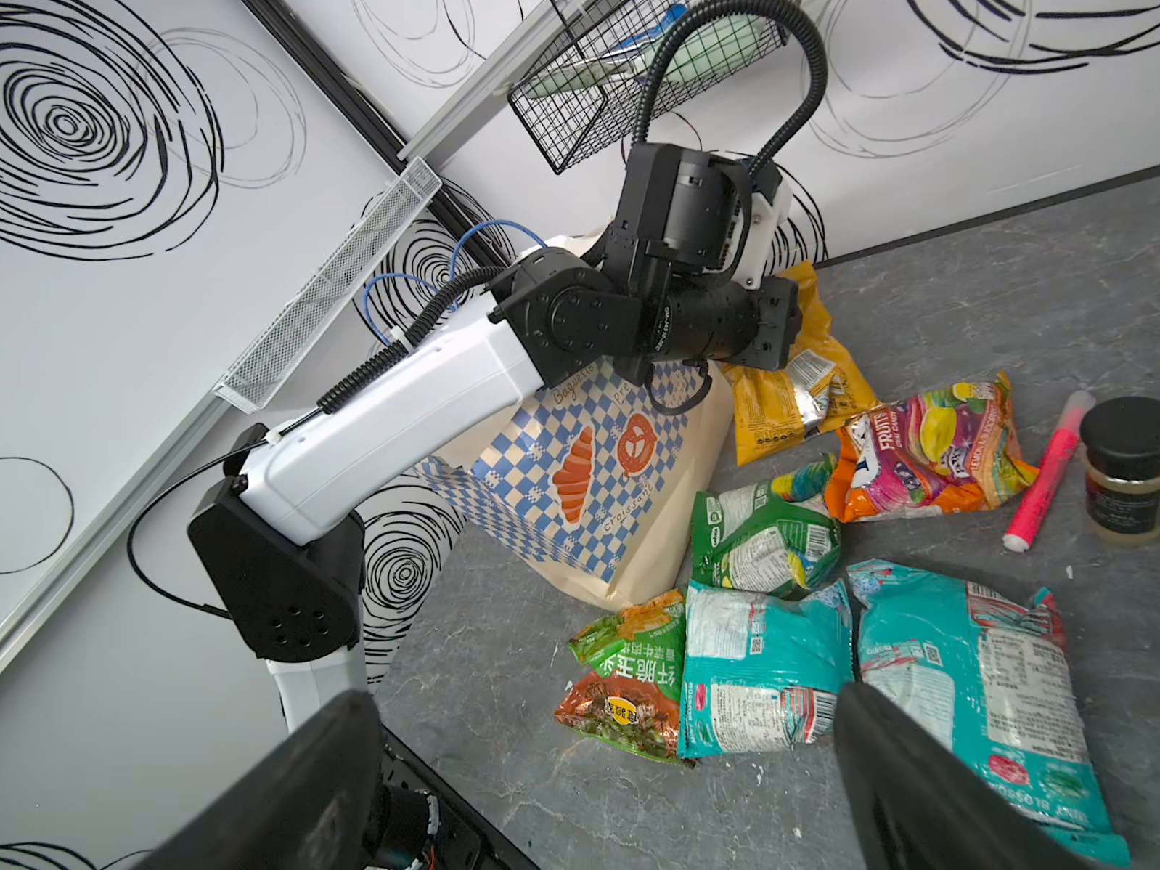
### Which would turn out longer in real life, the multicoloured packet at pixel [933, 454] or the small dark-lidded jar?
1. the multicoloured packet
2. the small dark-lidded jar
1.

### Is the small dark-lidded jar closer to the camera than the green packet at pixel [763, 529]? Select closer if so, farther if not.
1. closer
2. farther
1.

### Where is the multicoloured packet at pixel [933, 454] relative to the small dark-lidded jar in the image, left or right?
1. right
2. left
2.

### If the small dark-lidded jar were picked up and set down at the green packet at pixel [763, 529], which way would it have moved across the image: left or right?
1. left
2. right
1.

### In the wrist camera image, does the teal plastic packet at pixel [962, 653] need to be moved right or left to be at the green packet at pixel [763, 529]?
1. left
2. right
1.

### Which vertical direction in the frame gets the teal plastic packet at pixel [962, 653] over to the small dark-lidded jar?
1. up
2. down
1.

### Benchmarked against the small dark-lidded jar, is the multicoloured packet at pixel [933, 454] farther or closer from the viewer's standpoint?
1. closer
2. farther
2.

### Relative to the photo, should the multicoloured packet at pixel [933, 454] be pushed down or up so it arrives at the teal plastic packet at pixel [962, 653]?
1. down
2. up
1.

